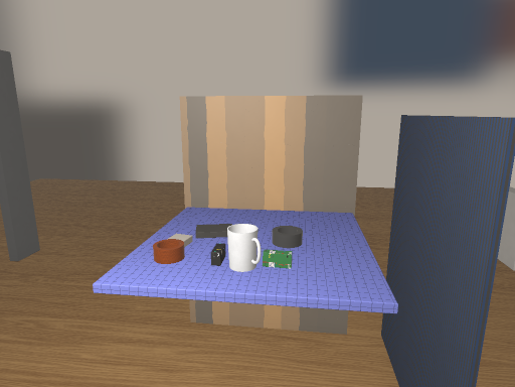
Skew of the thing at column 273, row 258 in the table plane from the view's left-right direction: 10°
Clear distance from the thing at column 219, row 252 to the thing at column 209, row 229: 17 cm
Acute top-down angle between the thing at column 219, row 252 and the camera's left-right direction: 83°
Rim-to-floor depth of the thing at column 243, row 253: 12 cm
